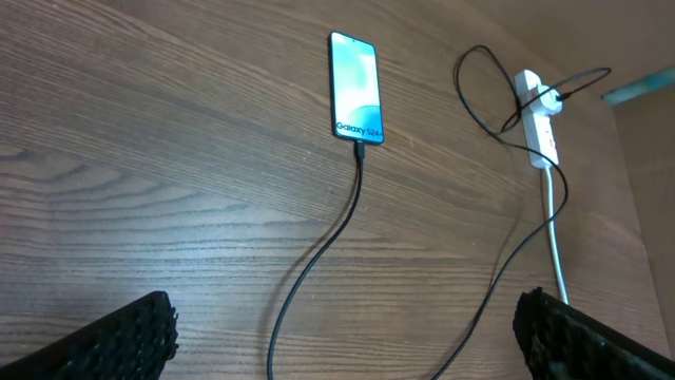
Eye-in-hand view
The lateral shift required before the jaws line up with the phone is 24 mm to the right.
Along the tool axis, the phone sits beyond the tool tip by 382 mm.
